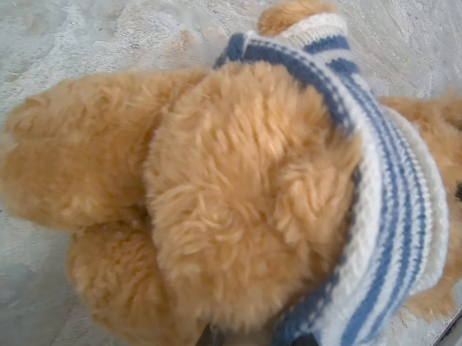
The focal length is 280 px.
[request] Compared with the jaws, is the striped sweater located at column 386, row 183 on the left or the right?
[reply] Right.
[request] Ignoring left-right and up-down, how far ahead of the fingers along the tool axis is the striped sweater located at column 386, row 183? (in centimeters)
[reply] 1.6 cm.
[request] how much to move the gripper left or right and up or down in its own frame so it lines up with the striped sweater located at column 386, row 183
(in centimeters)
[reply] Right by 4.3 cm, up by 4.5 cm.
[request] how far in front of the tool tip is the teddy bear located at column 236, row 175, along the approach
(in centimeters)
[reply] 1.9 cm.
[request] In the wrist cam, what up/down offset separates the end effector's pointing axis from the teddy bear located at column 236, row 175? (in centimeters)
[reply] Up by 4.6 cm.
